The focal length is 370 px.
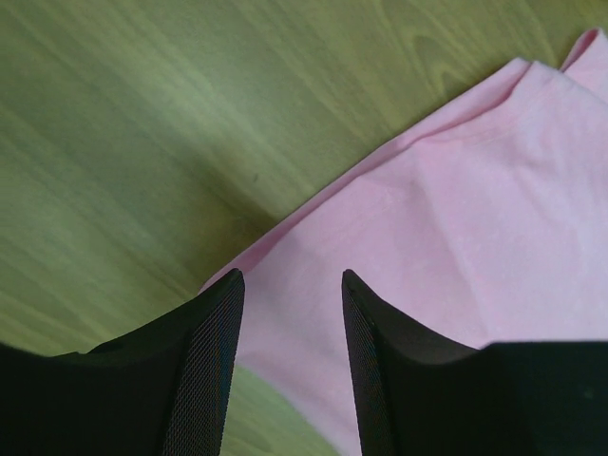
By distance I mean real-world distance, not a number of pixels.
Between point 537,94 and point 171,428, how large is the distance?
0.762 ft

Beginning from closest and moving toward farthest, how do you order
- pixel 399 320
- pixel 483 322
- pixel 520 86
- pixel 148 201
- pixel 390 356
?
pixel 390 356, pixel 399 320, pixel 148 201, pixel 520 86, pixel 483 322

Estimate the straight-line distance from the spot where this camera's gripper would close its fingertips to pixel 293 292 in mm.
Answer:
45

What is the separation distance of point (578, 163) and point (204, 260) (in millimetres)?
225

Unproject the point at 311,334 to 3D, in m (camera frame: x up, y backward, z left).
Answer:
(-0.055, -0.198, -0.002)

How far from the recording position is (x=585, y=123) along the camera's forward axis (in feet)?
0.715

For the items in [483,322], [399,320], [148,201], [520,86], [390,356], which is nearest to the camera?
[390,356]

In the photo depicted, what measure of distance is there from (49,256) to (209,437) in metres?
0.117

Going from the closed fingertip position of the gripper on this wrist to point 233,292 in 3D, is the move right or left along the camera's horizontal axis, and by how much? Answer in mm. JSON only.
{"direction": "left", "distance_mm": 19}

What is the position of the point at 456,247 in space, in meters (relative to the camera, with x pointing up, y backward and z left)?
(-0.008, -0.210, -0.085)

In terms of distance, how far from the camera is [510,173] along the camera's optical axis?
8.25 inches

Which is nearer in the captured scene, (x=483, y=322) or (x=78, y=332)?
(x=78, y=332)

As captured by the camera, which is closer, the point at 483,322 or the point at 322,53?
the point at 322,53

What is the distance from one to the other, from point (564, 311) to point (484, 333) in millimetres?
63

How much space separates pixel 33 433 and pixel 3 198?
15.3cm

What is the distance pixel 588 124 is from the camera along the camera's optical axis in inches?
8.61

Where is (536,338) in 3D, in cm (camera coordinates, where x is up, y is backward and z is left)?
(-6.9, -23.9, -14.9)

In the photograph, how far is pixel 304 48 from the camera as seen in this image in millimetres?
173

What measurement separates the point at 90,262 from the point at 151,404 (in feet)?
0.418

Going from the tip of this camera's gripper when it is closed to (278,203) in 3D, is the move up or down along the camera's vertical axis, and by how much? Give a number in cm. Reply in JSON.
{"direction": "up", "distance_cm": 3.3}

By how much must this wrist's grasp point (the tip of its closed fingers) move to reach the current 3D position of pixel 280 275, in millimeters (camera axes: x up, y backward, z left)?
(-3, -40, 7)

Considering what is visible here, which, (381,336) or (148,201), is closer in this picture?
(381,336)

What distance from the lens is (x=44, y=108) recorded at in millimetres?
152

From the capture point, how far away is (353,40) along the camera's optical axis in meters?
0.178

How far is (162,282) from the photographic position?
177mm

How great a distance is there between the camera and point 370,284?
7.93 inches

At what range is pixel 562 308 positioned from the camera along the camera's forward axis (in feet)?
0.790
